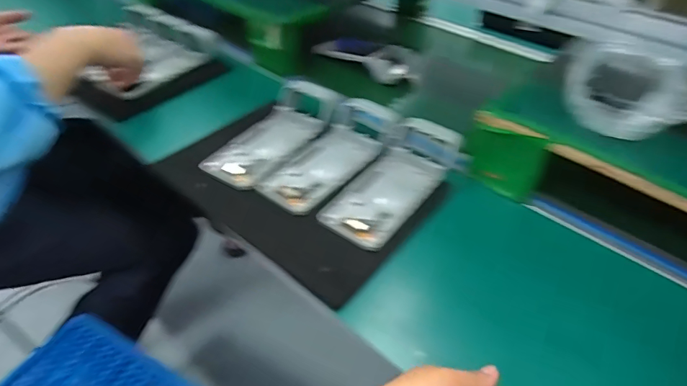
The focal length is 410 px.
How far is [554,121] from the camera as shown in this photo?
1.783 feet

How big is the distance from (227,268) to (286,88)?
746 mm

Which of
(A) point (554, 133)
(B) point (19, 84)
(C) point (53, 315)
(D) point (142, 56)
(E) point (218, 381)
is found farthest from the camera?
(C) point (53, 315)

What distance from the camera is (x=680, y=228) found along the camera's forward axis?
0.669 meters

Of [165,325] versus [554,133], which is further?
[165,325]

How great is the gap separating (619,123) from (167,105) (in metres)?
0.716

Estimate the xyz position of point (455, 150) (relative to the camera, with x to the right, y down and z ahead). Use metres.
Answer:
(0.153, -0.059, 0.563)

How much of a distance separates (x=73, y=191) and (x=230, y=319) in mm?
679

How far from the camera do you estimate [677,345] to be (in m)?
0.627

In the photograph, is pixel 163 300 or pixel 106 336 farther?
pixel 163 300

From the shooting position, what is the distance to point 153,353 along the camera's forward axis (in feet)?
3.741

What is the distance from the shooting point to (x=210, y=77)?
79.1cm

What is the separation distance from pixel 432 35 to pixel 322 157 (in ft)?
2.088

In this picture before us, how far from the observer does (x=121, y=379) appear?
2.320 feet

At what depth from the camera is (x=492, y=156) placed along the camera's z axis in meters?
0.553

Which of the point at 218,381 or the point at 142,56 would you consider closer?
the point at 142,56

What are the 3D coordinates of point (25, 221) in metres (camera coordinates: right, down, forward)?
(-0.557, 0.050, 0.720)

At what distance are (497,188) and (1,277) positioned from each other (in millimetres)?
863

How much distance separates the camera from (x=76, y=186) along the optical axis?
761mm

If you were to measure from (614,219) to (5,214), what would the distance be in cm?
105.6

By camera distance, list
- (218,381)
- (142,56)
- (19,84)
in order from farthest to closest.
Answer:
(218,381) → (142,56) → (19,84)

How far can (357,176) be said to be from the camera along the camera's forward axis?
556 mm

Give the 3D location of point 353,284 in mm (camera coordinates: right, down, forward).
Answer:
(11, 96, 433)
